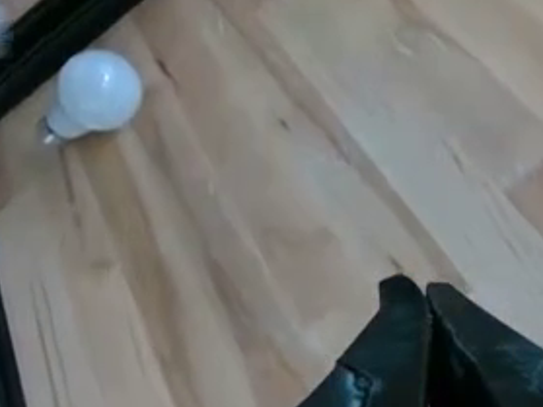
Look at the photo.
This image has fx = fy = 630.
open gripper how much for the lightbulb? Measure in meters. I'd say 0.063 metres.
